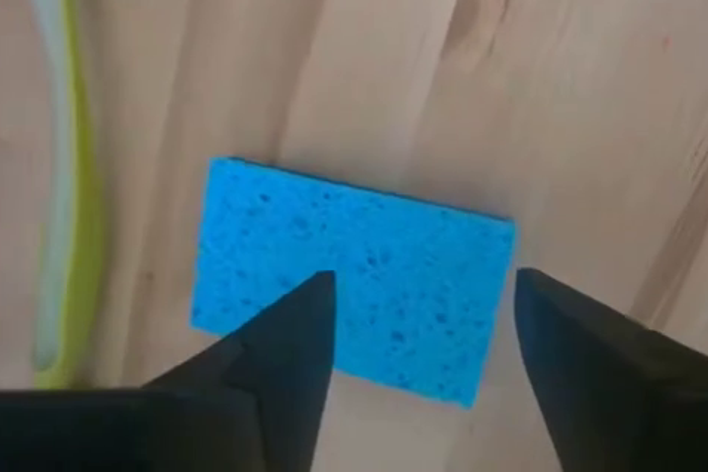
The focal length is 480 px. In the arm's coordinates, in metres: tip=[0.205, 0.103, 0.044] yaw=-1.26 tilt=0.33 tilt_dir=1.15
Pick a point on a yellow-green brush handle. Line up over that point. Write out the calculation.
Yellow-green brush handle: at (61, 161)
Spot straight below the gripper: (451, 248)
Gap right in the picture ≈ -0.139 m
Gap up in the picture ≈ 0.026 m
Picture right, in the arm's axes = (cos(yaw), sin(yaw)) = (cos(-1.26), sin(-1.26)) = (0.306, -0.952)
Picture up, in the arm's axes = (-sin(yaw), cos(yaw)) = (0.952, 0.306)
Move = gap right * picture right + gap up * picture up = -0.139 * (0.306, -0.952) + 0.026 * (0.952, 0.306) = (-0.018, 0.140) m
New position = tip + move = (0.205, 0.103) + (-0.018, 0.140) = (0.187, 0.243) m
Distance to move = sqrt((-0.018)^2 + 0.140^2) = 0.141 m
Lined up to begin with (within 0.02 m)? 0.141 >= 0.02, so no
